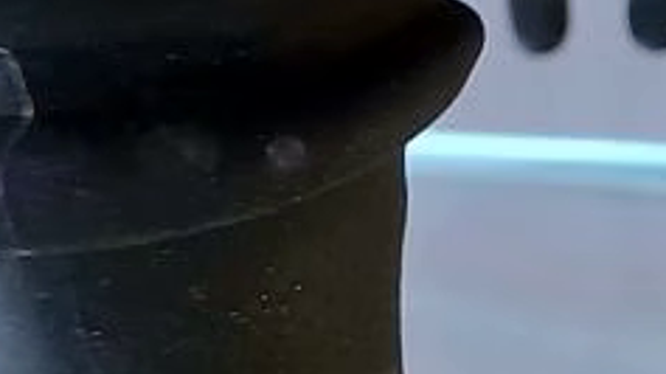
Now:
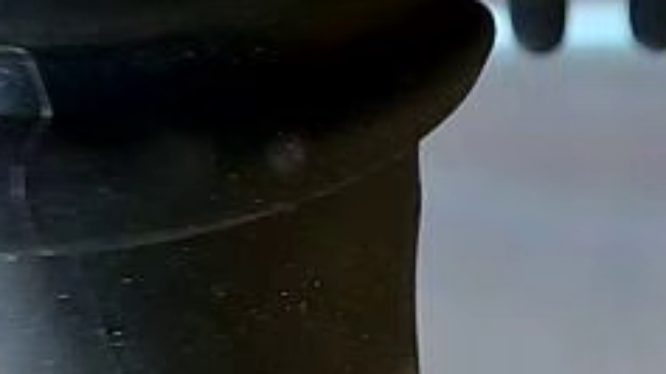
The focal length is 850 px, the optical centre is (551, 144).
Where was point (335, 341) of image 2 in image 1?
on the gripper
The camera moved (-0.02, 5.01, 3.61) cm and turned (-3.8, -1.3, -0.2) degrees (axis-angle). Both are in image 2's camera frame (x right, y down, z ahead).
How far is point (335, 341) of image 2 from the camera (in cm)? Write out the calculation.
Same point in image 1: it moves with the camera, so can't triangulate
Depth by eye: about 8.2 cm
